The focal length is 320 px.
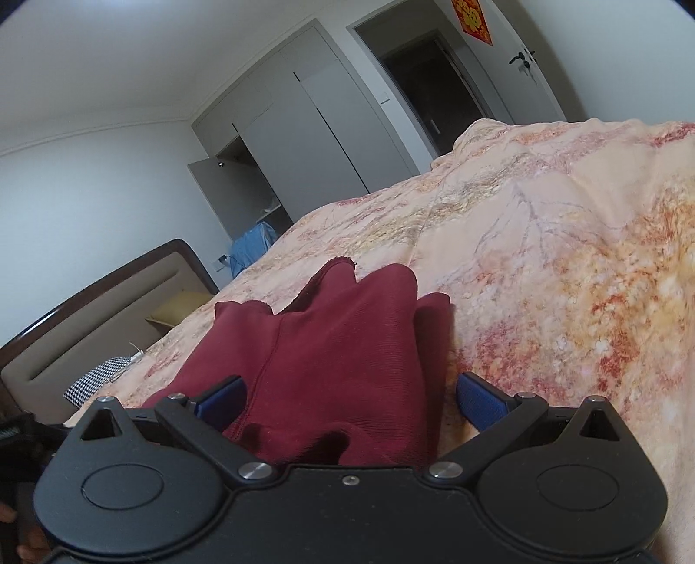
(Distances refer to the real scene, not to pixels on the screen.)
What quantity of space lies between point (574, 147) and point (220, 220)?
3147mm

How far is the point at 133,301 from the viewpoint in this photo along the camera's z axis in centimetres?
173.2

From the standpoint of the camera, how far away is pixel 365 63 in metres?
2.312

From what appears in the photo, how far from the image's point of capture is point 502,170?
1.345 feet

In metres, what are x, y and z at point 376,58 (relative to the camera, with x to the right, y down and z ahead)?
(0.209, -2.114, 2.275)

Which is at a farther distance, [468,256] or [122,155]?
[122,155]

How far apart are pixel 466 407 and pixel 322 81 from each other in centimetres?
311.8

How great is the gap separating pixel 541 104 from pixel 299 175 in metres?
2.211

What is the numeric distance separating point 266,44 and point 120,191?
1965 millimetres

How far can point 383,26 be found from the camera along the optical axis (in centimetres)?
258.0

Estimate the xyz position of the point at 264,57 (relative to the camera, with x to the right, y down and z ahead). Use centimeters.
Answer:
(-86.1, -237.5, 244.8)

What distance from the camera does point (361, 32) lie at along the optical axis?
7.674 ft

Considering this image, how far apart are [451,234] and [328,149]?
276.8 cm

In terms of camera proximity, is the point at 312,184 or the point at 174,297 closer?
the point at 174,297

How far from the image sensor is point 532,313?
14.4cm

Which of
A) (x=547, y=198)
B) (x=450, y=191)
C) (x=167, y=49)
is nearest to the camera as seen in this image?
(x=547, y=198)

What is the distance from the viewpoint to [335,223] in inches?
55.96

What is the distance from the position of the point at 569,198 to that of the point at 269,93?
10.580 ft

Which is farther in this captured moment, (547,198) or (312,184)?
(312,184)

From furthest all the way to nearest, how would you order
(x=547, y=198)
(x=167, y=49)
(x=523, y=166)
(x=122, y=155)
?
1. (x=122, y=155)
2. (x=167, y=49)
3. (x=523, y=166)
4. (x=547, y=198)

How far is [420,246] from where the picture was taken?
34.7cm

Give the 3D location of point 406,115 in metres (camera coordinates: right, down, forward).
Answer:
(0.464, -1.583, 2.460)

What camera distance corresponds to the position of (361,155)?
2704 mm
